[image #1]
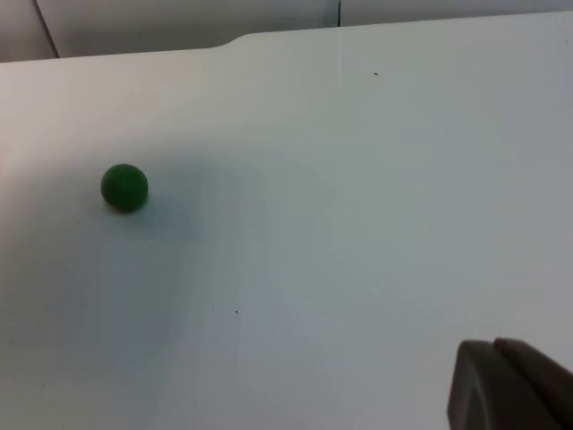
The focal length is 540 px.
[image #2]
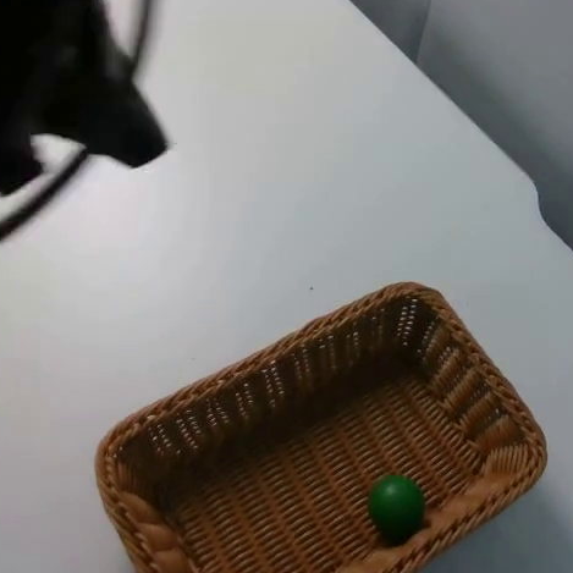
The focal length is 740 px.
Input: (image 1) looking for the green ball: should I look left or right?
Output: Left
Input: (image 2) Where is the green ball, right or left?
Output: Right
